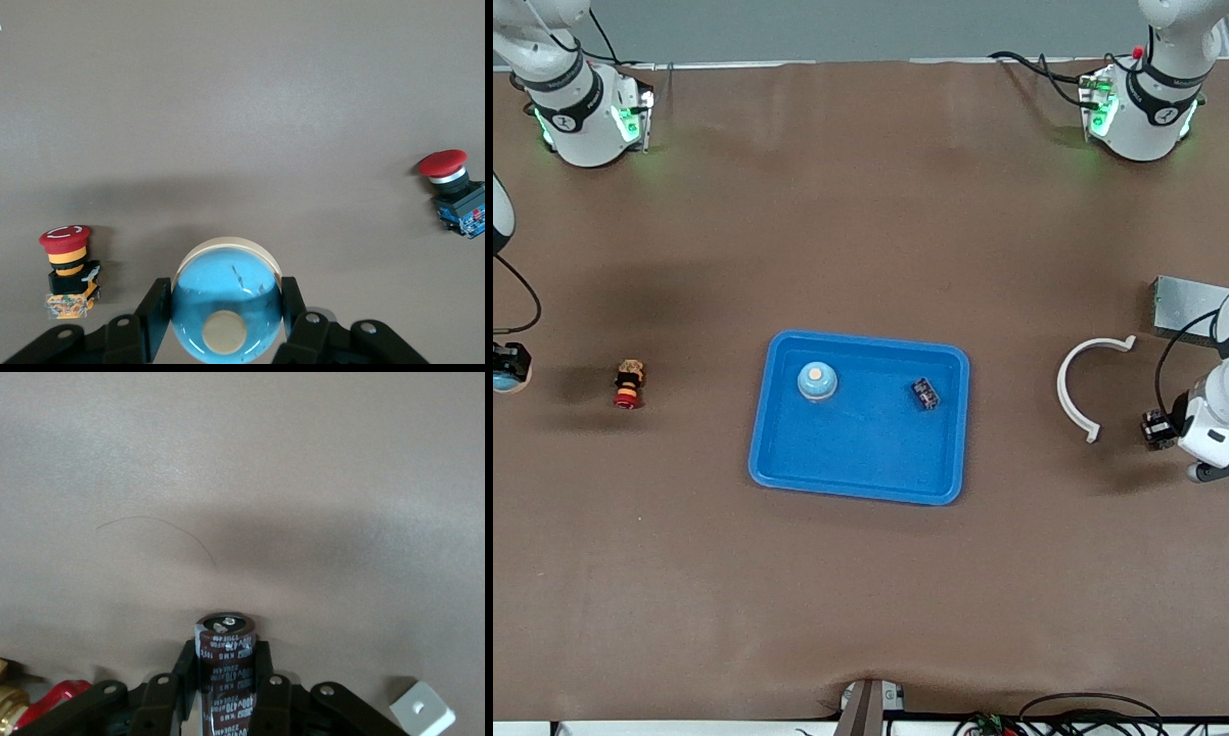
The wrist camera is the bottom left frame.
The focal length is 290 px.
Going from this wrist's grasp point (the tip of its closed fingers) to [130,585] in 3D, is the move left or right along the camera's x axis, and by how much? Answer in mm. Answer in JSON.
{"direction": "left", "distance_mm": 50}

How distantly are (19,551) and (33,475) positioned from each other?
0.132 feet

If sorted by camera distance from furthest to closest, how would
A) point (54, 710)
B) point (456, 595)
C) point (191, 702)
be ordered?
point (456, 595) → point (191, 702) → point (54, 710)

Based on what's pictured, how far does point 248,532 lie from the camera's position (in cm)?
15.1

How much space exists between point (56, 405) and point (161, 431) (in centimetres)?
5.0

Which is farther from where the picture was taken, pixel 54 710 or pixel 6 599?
pixel 6 599

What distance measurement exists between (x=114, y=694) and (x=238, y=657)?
5.4 centimetres

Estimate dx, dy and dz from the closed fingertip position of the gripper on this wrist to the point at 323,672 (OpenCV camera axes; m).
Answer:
(0.055, 0.003, 0.002)

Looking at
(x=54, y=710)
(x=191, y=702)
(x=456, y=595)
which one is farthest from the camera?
(x=456, y=595)

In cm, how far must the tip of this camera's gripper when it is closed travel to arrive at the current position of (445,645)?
12.4

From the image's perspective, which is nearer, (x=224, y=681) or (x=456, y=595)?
(x=224, y=681)

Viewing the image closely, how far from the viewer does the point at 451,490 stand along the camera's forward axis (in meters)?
0.15

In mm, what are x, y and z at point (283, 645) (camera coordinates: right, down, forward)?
(21, 49, 163)

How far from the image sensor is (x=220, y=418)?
0.14 metres

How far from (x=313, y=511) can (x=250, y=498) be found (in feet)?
0.11

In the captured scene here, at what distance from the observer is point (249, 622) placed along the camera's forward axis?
0.15 m

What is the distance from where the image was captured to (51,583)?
0.15m

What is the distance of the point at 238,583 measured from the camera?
0.511 feet

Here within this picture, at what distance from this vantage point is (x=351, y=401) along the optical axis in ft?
0.46

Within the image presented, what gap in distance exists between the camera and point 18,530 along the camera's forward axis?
0.486 ft

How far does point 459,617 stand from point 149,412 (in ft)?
0.64

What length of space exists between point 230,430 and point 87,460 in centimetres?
7.2

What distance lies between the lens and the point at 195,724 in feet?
0.56

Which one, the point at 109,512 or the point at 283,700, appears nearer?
the point at 283,700

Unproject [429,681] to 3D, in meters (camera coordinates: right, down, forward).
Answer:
(0.107, 0.072, 0.169)

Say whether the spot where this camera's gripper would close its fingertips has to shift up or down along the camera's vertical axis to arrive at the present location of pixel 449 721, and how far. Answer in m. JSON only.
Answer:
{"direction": "down", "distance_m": 0.019}

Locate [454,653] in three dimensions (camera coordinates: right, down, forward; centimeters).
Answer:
(11.9, 5.5, 16.6)
